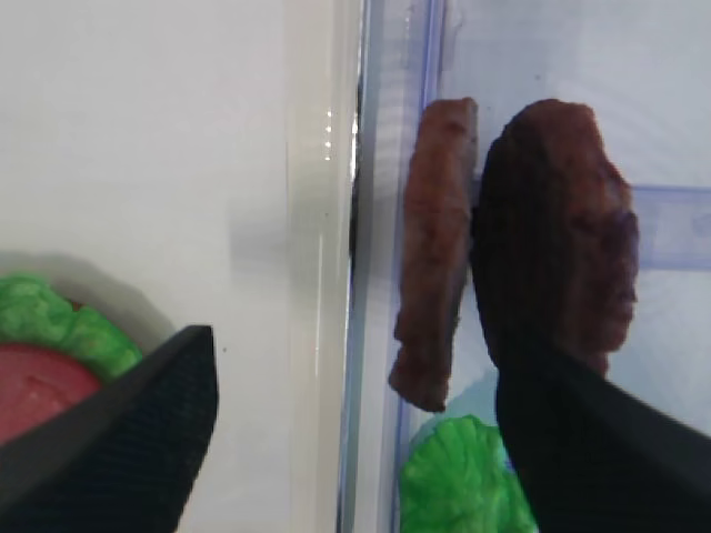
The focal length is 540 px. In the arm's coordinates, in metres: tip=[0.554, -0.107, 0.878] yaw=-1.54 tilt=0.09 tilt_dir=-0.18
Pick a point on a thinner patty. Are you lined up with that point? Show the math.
Thinner patty: at (440, 255)
Going straight down, the gripper lands at: (351, 242)
Gap right in the image ≈ 0.020 m
Gap up in the image ≈ 0.021 m, ignoring height (the point only appears below the landing spot because of the viewpoint)
Image right, in the arm's axes = (cos(yaw), sin(yaw)) = (cos(-1.54), sin(-1.54)) = (0.031, -1.000)
Image up, in the arm's axes = (-sin(yaw), cos(yaw)) = (1.000, 0.031)
Move = gap right · image right + gap up · image up = 0.020 · (0.031, -1.000) + 0.021 · (1.000, 0.031) = (0.022, -0.019) m
New position = tip + move = (0.554, -0.107) + (0.022, -0.019) = (0.576, -0.126) m
Length of the move = √(0.022² + (-0.019)²) = 0.029 m
Lined up (within 0.02 m)? 0.029 ≥ 0.02, so no
